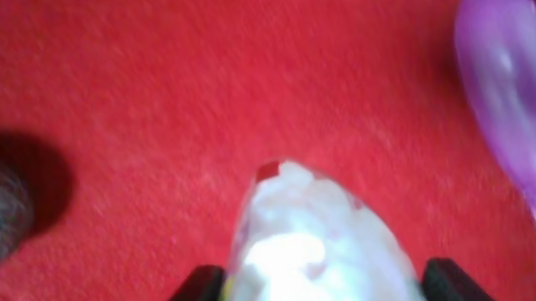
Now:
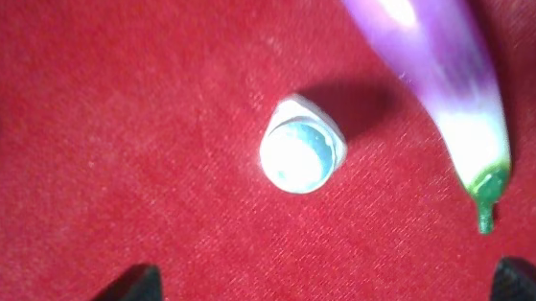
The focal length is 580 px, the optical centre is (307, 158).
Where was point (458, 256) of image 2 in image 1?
out of view
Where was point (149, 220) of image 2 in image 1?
out of view
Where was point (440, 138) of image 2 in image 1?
[534, 240]
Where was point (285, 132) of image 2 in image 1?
hidden
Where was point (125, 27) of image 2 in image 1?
[235, 107]
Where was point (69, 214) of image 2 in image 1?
[149, 290]
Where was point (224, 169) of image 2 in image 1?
hidden
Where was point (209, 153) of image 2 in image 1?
hidden
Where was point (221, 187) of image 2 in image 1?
hidden
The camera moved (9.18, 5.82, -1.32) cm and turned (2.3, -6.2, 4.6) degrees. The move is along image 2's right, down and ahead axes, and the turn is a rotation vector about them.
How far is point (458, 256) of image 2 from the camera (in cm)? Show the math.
Match in image 1: out of view, so can't triangulate
Depth by eye ~ 33.7 cm
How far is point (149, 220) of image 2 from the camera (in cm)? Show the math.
Match in image 1: out of view, so can't triangulate
Depth by eye ~ 33.5 cm
